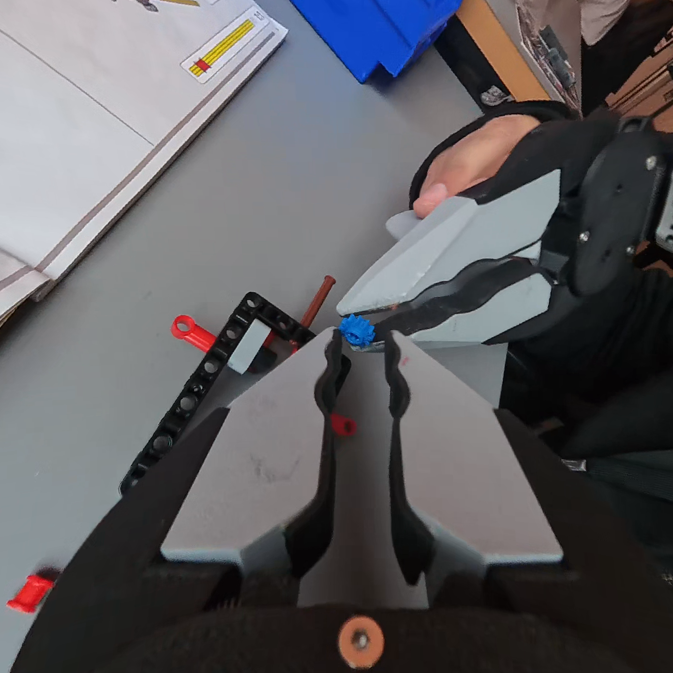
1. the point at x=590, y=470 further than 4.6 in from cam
Yes.
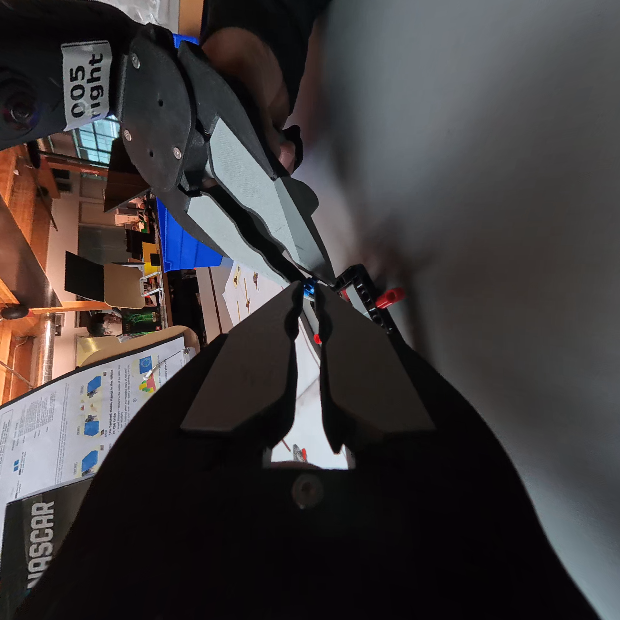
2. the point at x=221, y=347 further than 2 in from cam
Yes.
